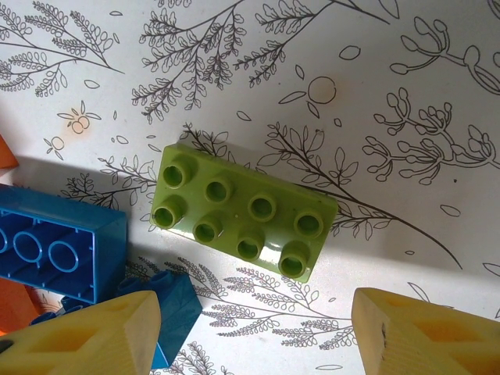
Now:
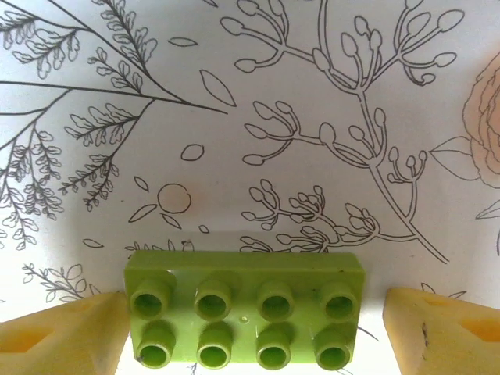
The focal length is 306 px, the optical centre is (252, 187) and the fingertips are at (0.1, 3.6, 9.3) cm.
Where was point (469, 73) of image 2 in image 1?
out of view
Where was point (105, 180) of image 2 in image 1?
[272, 63]
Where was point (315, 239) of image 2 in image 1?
[431, 153]
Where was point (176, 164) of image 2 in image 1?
[333, 60]
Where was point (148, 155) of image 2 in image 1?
[312, 49]
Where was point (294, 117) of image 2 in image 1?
[446, 36]
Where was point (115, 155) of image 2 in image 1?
[286, 43]
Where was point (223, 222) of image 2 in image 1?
[355, 119]
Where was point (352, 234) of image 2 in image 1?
[467, 156]
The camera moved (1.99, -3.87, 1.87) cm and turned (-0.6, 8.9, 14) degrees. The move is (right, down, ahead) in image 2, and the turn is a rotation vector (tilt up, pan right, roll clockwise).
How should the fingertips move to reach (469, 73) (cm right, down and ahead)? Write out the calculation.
In image 1: out of view, so can't triangulate
Estimated depth ≈ 7.4 cm
Right of the camera = (x - centre x) × depth / focal length = (469 - 252) × 7.4 / 306 = 5.2 cm
Down from the camera = (y - centre y) × depth / focal length = (73 - 187) × 7.4 / 306 = -2.8 cm
Offset = (right, down, depth) - fingertips = (5.2, -2.8, 7.4) - (0.1, 3.6, 9.3) = (5.1, -6.4, -1.9) cm
Between the fingers? no
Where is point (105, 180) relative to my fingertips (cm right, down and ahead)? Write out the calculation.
In image 1: (272, 63)
Lens distortion: small
Without the rotation = (272, 63) rotated by (0.6, -8.9, -14) degrees = (193, 63)
Disparity in y = 63 - 180 = -117 px
Pixels from centre = 63 - 187 = -124 px
Depth = (focal length × move down - pixels from centre × move ahead) / disparity = (306 × (-3.87) - (-124) × 1.87) / (-117) = (-1184.22 - (-231.88)) / (-117) = -952.34 / (-117) = 8.1 cm
Right of the camera = (x - centre x) × depth / focal length = (105 - 252) × 8.1 / 306 = -3.9 cm
Down from the camera = (y - centre y) × depth / focal length = (180 - 187) × 8.1 / 306 = -0.2 cm
Offset = (right, down, depth) - fingertips = (-3.9, -0.2, 8.1) - (0.1, 3.6, 9.3) = (-4.0, -3.8, -1.2) cm
Between the fingers? no
